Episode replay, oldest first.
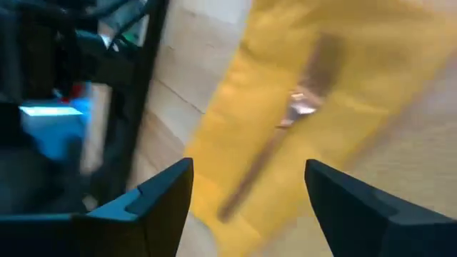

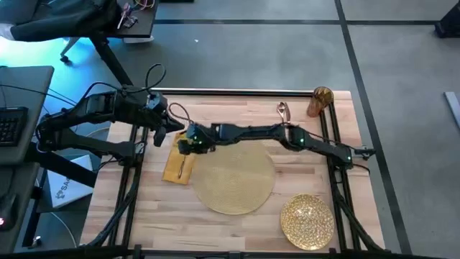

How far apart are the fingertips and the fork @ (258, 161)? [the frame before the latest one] 7.6 cm.
